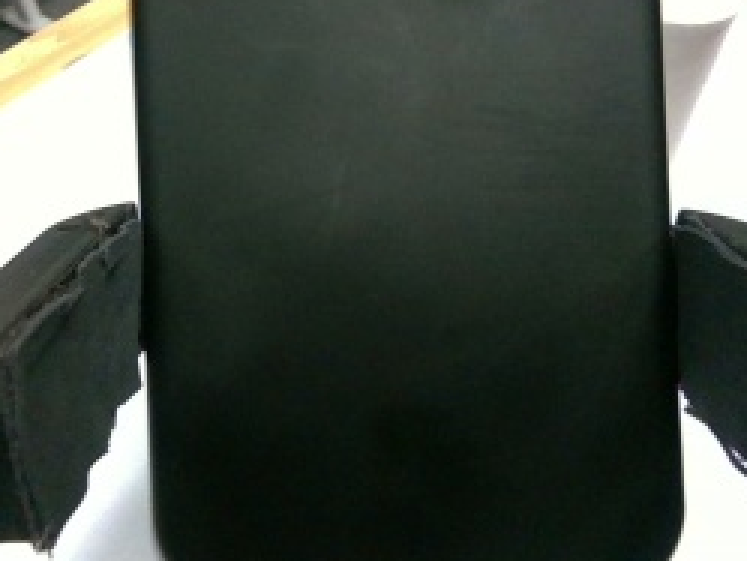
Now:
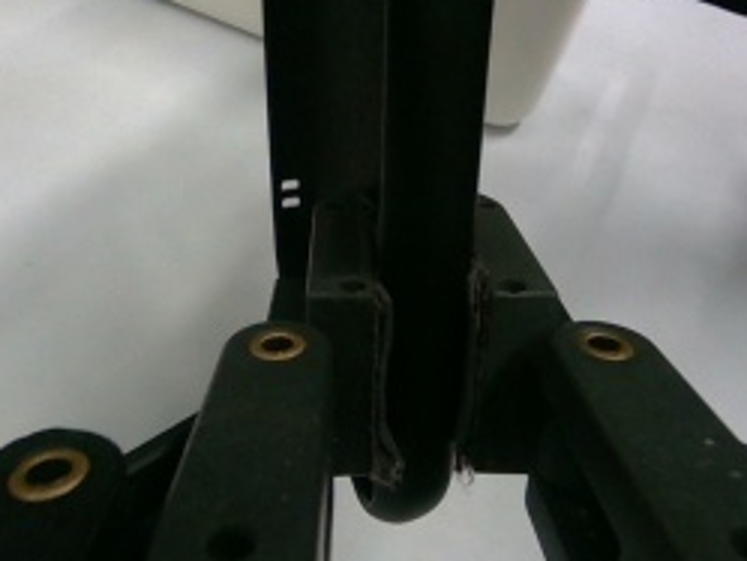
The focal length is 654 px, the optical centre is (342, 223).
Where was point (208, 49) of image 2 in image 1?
hidden
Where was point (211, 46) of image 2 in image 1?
hidden
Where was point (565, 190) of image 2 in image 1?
hidden
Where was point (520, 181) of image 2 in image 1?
hidden
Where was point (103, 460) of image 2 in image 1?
on the gripper
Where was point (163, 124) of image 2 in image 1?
hidden
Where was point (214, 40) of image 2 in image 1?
hidden
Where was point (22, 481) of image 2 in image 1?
on the gripper
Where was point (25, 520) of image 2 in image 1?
on the gripper
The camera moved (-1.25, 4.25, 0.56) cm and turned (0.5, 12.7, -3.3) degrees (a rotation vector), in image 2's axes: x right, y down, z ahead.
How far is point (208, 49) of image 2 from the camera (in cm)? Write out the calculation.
Match in image 1: hidden, so can't triangulate
Estimated depth ≈ 33.4 cm
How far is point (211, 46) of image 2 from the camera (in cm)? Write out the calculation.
Match in image 1: hidden, so can't triangulate
Estimated depth ≈ 33.5 cm
